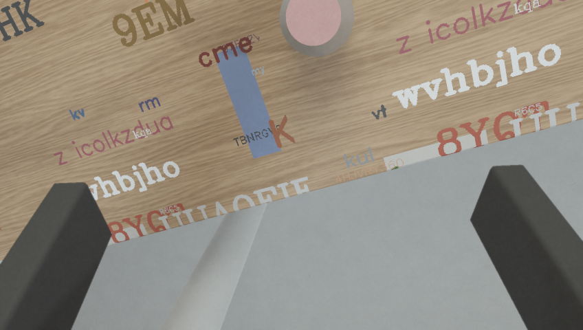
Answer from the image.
Query: In this picture, how far from the camera is the spot at (308, 281)? A rough figure will do.
Result: Roughly 135 centimeters.
Query: the bottle at (316, 25) further from lens than the spot at (100, 0)
Yes or no?
Result: No
Query: Find which of the spot at (391, 82) and the spot at (229, 187) lies farther from the camera.
Result: The spot at (229, 187).
Query: Estimate how far from the lens the spot at (544, 47) is. A rough figure will do.
Result: Close to 32 centimeters.
Query: What is the depth value of the spot at (379, 274)? A rough figure will do.
Result: The spot at (379, 274) sits about 131 centimeters away.
